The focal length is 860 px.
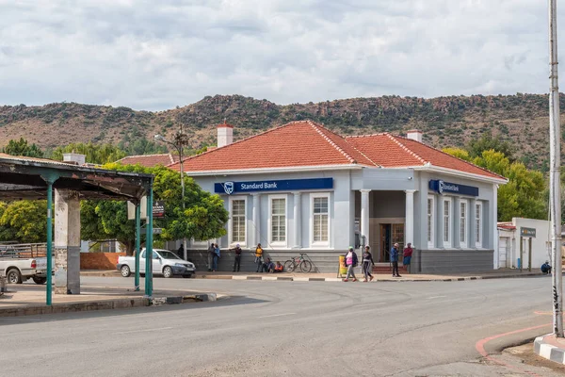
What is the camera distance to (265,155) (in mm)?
49312

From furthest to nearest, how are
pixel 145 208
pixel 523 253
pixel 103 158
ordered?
1. pixel 103 158
2. pixel 523 253
3. pixel 145 208

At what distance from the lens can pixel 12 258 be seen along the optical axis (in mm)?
36625

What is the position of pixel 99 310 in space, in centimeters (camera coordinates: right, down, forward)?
(-473, 315, 2227)

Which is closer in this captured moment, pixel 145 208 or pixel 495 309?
pixel 495 309

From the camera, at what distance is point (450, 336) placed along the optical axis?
15828 mm

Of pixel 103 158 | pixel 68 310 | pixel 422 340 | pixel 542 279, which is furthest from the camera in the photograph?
pixel 103 158

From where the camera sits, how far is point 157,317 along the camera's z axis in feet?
65.1

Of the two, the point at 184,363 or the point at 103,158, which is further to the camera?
the point at 103,158

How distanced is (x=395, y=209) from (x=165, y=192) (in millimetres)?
13105

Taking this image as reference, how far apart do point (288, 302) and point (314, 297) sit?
7.47ft

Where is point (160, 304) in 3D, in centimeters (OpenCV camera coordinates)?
(-349, 332, 2467)

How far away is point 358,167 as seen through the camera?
45.1 m

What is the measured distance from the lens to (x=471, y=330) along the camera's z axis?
1712 centimetres

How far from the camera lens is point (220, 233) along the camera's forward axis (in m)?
45.7

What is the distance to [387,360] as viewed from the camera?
1244cm

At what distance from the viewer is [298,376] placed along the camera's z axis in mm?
10773

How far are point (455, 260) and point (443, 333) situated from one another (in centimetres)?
3462

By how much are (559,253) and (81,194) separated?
16999mm

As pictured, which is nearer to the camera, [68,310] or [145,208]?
[68,310]

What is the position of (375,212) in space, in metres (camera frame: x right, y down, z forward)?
(5.30, 1.37, 49.28)

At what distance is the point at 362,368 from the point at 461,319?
27.3ft

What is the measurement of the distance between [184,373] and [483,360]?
4776mm
